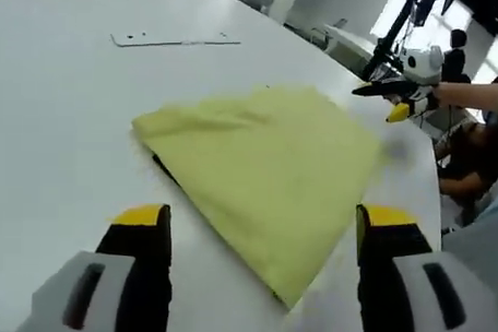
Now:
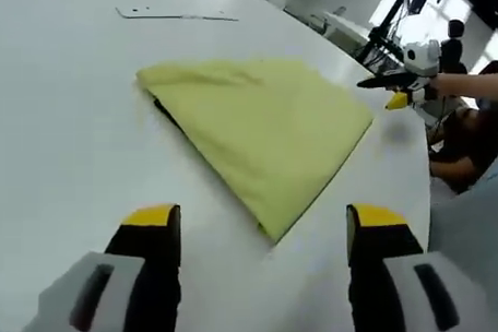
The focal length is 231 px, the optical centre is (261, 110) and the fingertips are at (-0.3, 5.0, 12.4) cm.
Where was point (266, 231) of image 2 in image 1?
[280, 299]
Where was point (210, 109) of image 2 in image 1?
[214, 163]
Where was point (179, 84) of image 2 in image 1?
[180, 134]
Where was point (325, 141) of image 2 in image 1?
[339, 186]
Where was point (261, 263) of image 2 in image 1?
[274, 328]
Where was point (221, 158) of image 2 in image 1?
[229, 225]
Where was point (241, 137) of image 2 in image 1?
[250, 194]
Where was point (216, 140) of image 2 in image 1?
[223, 203]
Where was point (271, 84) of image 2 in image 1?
[278, 122]
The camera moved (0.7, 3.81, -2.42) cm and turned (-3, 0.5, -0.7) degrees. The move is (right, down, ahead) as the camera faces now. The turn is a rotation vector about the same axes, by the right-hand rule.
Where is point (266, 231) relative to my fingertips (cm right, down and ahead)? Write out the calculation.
In image 1: (280, 299)
Lens distortion: too large to triangulate
Depth ≈ 15.8 cm
Right of the camera ≈ 0.4 cm
Down from the camera ≈ 9.2 cm
Offset = (right, down, depth) − fingertips = (0.4, 9.2, 15.8) − (-0.3, 5.0, 12.4) = (0.7, 4.2, 3.4) cm
Would the fingertips close on that exact spot? no
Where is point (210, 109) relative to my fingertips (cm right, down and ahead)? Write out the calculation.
In image 1: (214, 163)
Lens distortion: small
Without the rotation = (214, 163) rotated by (3, -0.5, 0.7) degrees = (212, 150)
Disparity in y = 150 − 109 = 41 px
Pixels from centre = 150 − 110 = 40 px
Depth = (focal length × move down − pixels from centre × move ahead) ÷ disparity = (231 × 3.81 − 40 × (-2.42)) ÷ 41 = (880.11 − (-96.8)) ÷ 41 = 976.91 ÷ 41 = 23.8 cm
Right of the camera = (x − centre x) × depth ÷ focal length = (210 − 261) × 23.8 ÷ 231 = -5.3 cm
Down from the camera = (y − centre y) × depth ÷ focal length = (109 − 110) × 23.8 ÷ 231 = -0.1 cm
Offset = (right, down, depth) − fingertips = (-5.3, -0.1, 23.8) − (-0.3, 5.0, 12.4) = (-5.0, -5.1, 11.4) cm
Would the fingertips close on that exact spot? no
